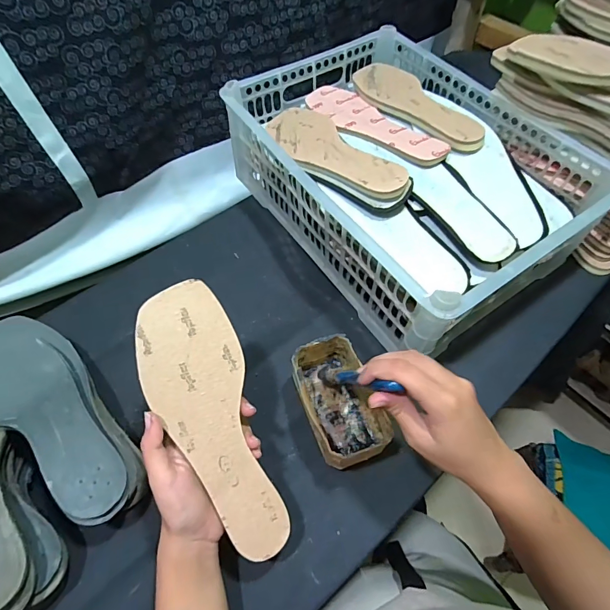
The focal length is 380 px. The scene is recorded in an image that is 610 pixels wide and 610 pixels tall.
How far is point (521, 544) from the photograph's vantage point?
295mm

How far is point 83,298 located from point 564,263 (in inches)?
26.43

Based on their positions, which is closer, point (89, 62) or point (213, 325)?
point (213, 325)

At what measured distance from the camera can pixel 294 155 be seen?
1.581 feet

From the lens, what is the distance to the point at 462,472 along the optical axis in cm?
28.3

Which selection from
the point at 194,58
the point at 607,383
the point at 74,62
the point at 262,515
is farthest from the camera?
the point at 607,383

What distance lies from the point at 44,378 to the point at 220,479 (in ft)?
0.73

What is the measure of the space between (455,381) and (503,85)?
1.477 feet

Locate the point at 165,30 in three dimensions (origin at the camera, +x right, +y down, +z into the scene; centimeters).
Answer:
(-20.6, -40.3, 55.6)

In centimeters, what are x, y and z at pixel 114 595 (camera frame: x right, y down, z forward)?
(-17.8, 27.1, 35.4)

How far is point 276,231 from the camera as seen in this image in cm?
57.6

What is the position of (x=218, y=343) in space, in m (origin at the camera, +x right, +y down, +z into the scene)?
(-0.077, 0.034, 0.337)

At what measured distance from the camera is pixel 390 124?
0.51 meters

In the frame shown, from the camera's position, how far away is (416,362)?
0.29 meters

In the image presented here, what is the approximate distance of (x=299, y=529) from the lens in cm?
37.9

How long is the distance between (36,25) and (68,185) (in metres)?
0.21

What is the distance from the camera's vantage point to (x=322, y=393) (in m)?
0.44

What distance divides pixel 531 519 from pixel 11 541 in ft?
1.35

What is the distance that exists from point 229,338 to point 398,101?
41.2 centimetres

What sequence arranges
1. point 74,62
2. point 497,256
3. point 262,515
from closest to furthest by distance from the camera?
point 262,515, point 497,256, point 74,62

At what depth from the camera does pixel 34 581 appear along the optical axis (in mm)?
317

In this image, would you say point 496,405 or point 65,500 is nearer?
point 65,500
